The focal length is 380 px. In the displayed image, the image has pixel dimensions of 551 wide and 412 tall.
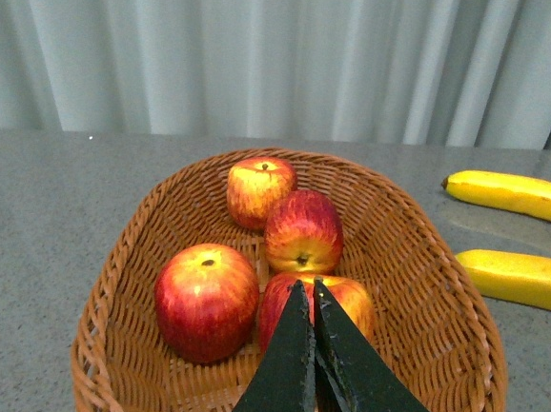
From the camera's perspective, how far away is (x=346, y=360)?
0.069m

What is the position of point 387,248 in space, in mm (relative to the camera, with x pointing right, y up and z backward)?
(97, -37, -332)

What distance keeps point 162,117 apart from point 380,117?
364 millimetres

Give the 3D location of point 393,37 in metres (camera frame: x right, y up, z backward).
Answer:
(0.178, 0.255, -0.577)

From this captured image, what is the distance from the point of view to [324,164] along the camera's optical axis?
1.327 feet

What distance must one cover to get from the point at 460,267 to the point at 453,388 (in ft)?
0.282

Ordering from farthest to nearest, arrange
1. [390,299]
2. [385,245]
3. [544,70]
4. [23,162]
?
[544,70] > [23,162] > [385,245] > [390,299]

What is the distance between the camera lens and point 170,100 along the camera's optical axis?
0.610 meters

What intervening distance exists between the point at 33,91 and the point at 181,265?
0.595 m

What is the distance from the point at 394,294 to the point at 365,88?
399 millimetres

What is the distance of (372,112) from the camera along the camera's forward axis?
63.3cm

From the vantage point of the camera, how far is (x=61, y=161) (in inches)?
21.05

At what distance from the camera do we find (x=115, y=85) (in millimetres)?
626

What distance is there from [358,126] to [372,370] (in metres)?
0.601

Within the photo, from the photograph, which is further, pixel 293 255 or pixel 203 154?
pixel 203 154

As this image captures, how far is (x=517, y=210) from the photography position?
45.2 centimetres

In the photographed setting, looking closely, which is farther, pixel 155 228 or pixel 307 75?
pixel 307 75

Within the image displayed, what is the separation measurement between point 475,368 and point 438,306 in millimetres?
58

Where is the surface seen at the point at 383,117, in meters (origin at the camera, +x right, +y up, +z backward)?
(0.182, 0.149, -0.644)

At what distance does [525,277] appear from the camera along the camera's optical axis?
12.32 inches

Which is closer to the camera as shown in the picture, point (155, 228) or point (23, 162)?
point (155, 228)

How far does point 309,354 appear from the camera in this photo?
77 millimetres

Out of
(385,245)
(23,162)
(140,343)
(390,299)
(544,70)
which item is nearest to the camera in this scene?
(140,343)
